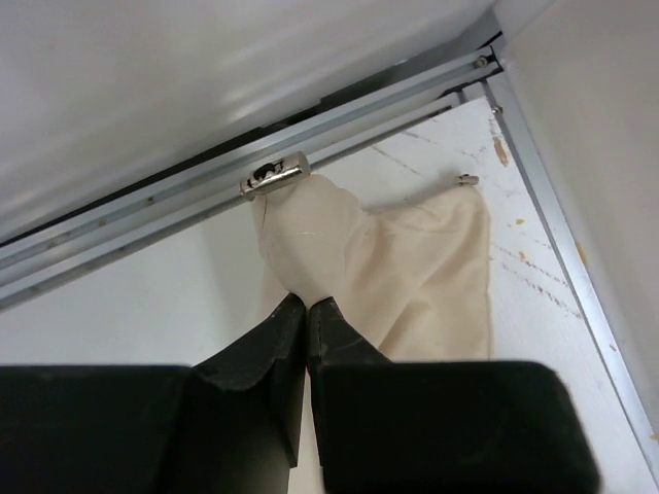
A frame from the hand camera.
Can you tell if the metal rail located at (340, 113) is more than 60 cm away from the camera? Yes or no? no
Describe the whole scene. A black gripper is over a piece of beige fabric that hangs against a scuffed white surface. Small shiny cylinders sit at the top of the fabric, and long silver rails run along two sides of the white surface.
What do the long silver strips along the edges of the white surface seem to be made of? Metal, probably aluminium
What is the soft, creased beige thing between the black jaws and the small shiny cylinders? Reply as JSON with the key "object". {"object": "cloth"}
